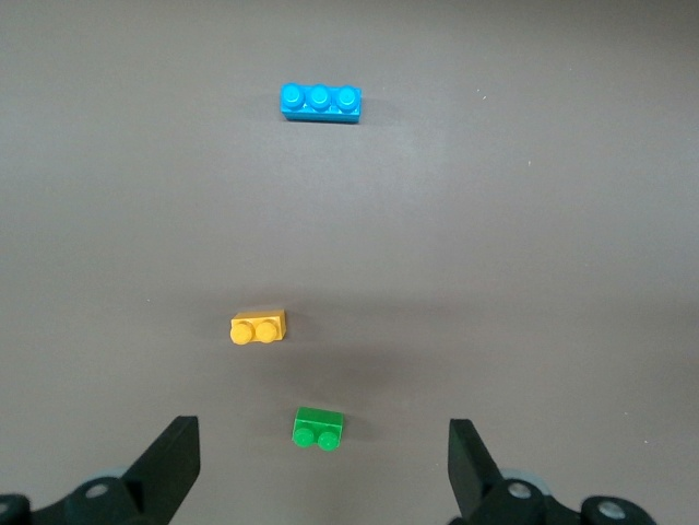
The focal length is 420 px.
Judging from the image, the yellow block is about 3 inches long.
